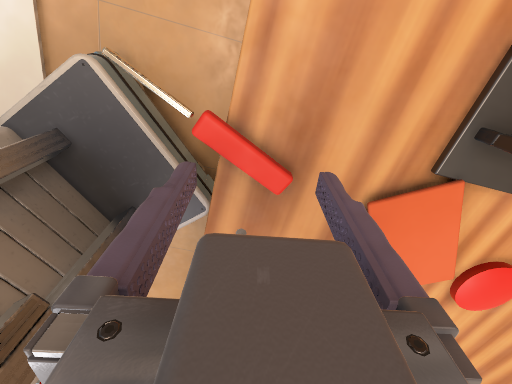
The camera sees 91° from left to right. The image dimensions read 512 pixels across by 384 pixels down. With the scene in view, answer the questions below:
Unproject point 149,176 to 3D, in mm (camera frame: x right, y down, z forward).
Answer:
(-328, -48, 773)

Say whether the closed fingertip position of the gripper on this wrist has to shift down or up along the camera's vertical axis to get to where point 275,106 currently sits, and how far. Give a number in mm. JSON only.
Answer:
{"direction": "up", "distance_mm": 57}

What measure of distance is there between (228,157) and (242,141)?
17mm

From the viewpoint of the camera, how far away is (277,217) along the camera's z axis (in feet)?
0.797

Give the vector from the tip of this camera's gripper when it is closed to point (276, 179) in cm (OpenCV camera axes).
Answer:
(1.6, -0.1, 3.9)

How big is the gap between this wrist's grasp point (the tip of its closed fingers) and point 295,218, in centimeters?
9.1

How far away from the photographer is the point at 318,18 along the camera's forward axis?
16.6 cm

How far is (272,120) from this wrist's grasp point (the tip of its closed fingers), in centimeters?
5.7

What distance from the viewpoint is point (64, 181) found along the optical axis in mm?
769

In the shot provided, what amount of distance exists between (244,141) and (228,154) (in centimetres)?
1.6

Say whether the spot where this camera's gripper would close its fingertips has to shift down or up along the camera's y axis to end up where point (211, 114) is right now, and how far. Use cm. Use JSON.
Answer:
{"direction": "up", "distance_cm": 4.8}

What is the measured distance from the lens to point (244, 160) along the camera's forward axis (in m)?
0.200

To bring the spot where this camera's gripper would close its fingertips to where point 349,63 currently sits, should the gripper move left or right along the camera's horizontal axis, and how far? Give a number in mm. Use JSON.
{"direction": "right", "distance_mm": 66}

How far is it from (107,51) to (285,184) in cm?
15.7

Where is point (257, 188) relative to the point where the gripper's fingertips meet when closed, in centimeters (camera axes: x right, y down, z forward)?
(0.0, 0.6, 5.9)

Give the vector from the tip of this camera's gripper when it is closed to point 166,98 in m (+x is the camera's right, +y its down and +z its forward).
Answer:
(-0.066, -0.058, 0.013)

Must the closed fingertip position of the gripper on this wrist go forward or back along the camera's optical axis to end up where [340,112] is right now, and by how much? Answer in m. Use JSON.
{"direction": "forward", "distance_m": 0.027}

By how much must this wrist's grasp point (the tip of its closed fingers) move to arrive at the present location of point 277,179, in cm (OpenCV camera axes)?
(1.7, -0.1, 3.9)

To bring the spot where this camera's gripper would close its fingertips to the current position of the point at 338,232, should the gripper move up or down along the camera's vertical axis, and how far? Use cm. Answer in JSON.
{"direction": "down", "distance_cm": 2.9}

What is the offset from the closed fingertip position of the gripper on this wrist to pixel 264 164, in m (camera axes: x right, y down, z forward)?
(0.006, -0.013, 0.033)
